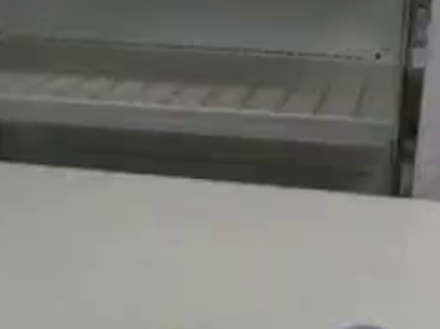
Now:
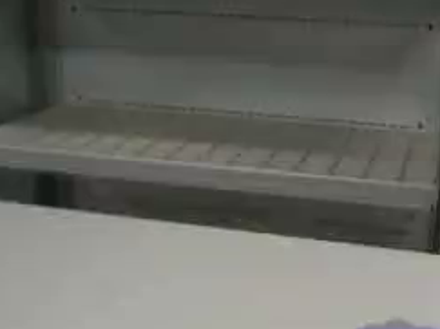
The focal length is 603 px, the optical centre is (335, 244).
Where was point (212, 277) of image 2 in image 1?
[129, 234]
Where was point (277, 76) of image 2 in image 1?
[219, 4]
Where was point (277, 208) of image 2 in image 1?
[226, 152]
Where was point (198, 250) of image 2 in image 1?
[114, 202]
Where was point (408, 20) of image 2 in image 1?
out of view
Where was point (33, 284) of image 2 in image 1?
out of view
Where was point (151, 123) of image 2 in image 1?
[78, 60]
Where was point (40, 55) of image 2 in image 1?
out of view
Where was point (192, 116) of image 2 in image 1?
[126, 51]
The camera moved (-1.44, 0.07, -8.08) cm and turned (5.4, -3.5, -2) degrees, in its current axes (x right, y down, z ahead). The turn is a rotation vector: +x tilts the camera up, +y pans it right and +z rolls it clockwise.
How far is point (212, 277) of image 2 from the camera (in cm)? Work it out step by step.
In image 1: (129, 234)
Lens distortion: small
With the camera's turn undone = (129, 234) rotated by (-5.4, 3.5, 2) degrees = (168, 284)
Parallax in x = 168 - 212 = -44 px
Pixels from centre = 168 - 335 = -167 px
Depth = (focal length * move right - pixels from centre * move ahead) / parallax = (603 * (-1.44) - (-167) * (-8.08)) / (-44) = (-868.32 - 1349.36) / (-44) = -2217.68 / (-44) = 50.4 cm
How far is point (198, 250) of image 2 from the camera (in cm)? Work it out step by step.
In image 1: (114, 202)
Lens distortion: small
With the camera's turn undone = (114, 202) rotated by (-5.4, 3.5, 2) degrees = (156, 252)
Parallax in x = 156 - 198 = -42 px
Pixels from centre = 156 - 335 = -179 px
Depth = (focal length * move right - pixels from centre * move ahead) / parallax = (603 * (-1.44) - (-179) * (-8.08)) / (-42) = (-868.32 - 1446.32) / (-42) = -2314.64 / (-42) = 55.1 cm
